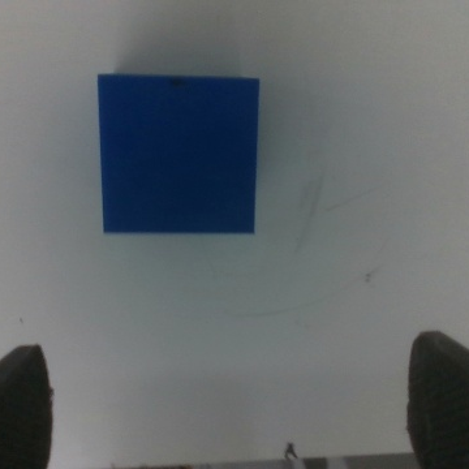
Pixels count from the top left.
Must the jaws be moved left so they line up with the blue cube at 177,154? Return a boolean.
true

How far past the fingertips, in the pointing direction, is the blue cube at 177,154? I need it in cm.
roughly 9.4 centimetres

